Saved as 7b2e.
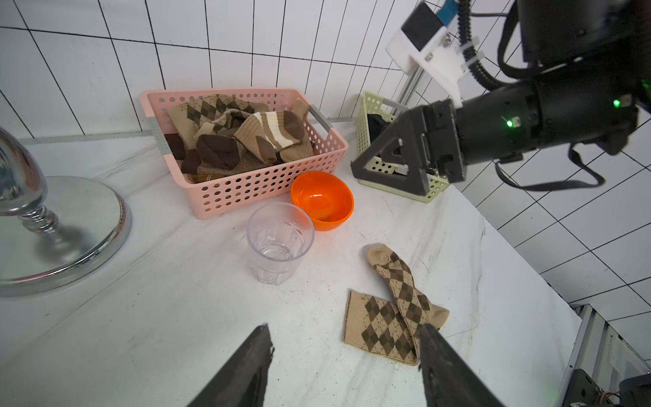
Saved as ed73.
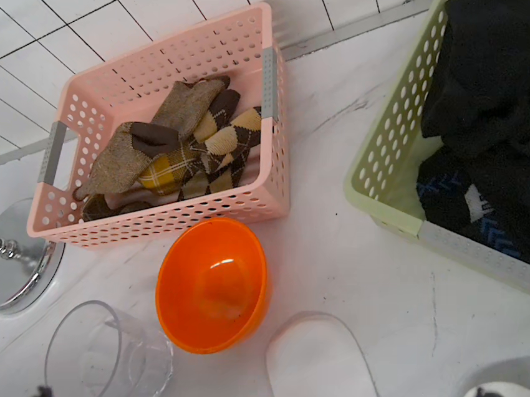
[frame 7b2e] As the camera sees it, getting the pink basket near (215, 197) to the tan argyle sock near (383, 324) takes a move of 247 millimeters to the right, 180 millimeters down and 13 millimeters forward.
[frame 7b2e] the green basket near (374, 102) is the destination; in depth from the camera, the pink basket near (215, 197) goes farther
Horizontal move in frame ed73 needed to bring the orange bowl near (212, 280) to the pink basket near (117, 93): left.
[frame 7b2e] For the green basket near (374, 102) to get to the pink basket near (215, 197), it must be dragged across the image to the left.
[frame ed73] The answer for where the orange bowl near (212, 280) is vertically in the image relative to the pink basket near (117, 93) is down.
